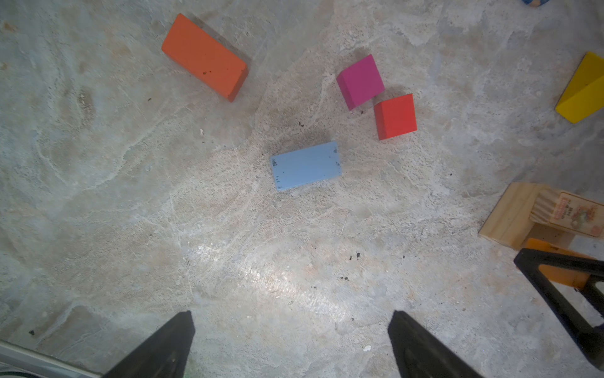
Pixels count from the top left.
Prompt: If the left and right halves of the photo were swapped, would the orange block at column 189, row 45 end up in the right half?
Response: yes

Prompt: Which way would a fan aimed from the blue block at column 300, row 167 at the red block at column 395, row 112 push the air, right or left as seen by the camera?
Response: right

Prompt: In the image, which direction should the red block at column 395, row 112 be nudged to increase its distance from the orange block at column 189, row 45, left or right?
Response: right

Prompt: Sweeping a ruler's edge bottom-to-top across the picture, which object does it meet first, the blue block at column 300, row 167 or the orange block at column 189, row 45?
Response: the blue block

Prompt: If horizontal pixel positions are counted from the image's right edge, is the magenta block at column 359, row 79's value smaller or larger than the gripper's?
Response: smaller

Prompt: If you cropped rows off the bottom of the photo one at a time, which of the orange block at column 189, row 45 or the red block at column 395, row 112 would disappear first?
Response: the red block

